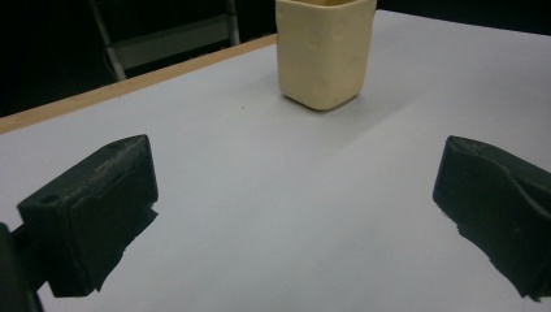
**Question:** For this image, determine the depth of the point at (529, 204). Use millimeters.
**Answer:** Approximately 60 mm

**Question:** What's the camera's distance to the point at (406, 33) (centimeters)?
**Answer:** Approximately 51.9 cm

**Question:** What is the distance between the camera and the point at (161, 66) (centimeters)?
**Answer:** Approximately 160.9 cm

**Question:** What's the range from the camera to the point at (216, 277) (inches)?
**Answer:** Approximately 6.9 in

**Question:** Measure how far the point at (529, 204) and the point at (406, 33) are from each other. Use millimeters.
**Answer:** Approximately 549 mm

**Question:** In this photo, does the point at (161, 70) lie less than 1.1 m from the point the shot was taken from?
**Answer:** Yes

